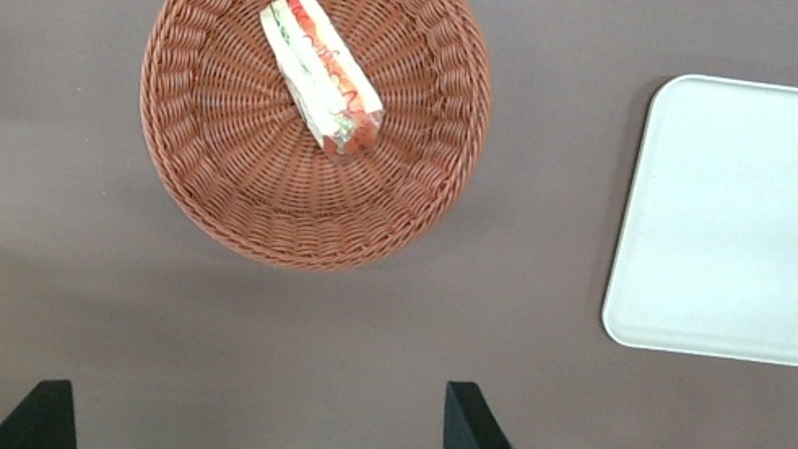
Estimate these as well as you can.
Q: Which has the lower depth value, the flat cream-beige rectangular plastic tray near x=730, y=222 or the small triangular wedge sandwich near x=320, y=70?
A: The small triangular wedge sandwich.
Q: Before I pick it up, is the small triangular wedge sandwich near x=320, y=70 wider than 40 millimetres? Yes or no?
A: Yes.
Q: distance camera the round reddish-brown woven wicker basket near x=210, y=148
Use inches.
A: 22.9 inches.
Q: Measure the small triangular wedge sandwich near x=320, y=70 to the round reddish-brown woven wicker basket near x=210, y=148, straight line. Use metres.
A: 0.153 metres.
